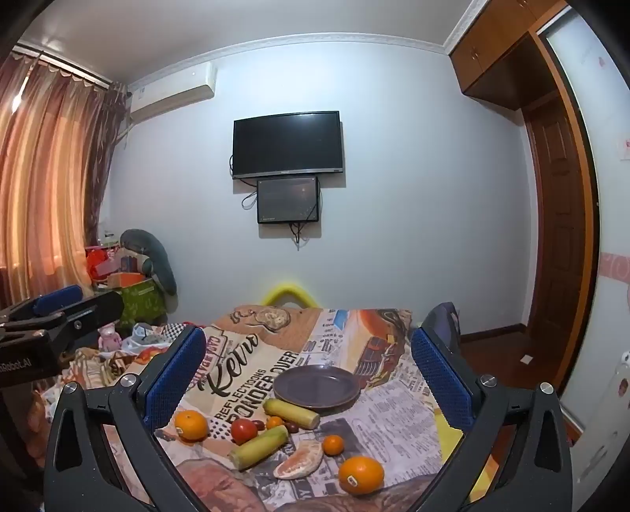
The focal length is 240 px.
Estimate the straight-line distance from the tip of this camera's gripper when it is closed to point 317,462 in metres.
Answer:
0.32

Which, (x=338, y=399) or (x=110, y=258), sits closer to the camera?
(x=338, y=399)

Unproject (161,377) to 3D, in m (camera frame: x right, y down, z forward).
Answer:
(-0.056, 0.045, 0.073)

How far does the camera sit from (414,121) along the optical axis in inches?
56.53

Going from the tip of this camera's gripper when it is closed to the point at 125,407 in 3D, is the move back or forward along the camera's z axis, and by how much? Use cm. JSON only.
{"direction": "back", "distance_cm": 7.8}

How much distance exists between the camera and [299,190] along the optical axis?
4.910ft

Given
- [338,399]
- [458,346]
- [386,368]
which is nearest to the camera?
[338,399]

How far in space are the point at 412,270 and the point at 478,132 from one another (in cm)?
128.2

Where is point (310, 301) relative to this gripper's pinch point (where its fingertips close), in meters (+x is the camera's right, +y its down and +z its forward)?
(0.019, 0.242, 1.518)

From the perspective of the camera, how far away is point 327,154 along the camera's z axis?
4.790 feet

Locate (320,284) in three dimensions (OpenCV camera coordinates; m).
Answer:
(0.087, 0.159, 1.647)

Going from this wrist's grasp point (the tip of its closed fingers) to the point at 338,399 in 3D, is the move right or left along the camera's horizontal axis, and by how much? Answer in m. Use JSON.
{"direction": "right", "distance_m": 0.063}

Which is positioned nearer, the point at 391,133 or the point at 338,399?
the point at 338,399

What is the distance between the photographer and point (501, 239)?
4.893 ft

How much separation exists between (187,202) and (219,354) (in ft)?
4.56

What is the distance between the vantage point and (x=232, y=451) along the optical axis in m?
0.28

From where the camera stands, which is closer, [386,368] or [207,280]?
[386,368]

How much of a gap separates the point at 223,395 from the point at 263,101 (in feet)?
5.94

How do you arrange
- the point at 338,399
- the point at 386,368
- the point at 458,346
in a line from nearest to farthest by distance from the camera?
1. the point at 338,399
2. the point at 386,368
3. the point at 458,346

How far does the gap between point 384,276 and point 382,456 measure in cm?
138.8

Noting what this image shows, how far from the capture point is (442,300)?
1596 mm

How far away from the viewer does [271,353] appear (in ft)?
2.24

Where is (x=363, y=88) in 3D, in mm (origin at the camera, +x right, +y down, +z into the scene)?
(407, -1273, 1429)

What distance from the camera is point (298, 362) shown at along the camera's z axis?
647mm

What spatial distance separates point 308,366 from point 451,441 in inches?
16.10

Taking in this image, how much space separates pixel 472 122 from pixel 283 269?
6.286ft

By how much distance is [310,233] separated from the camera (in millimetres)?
1608
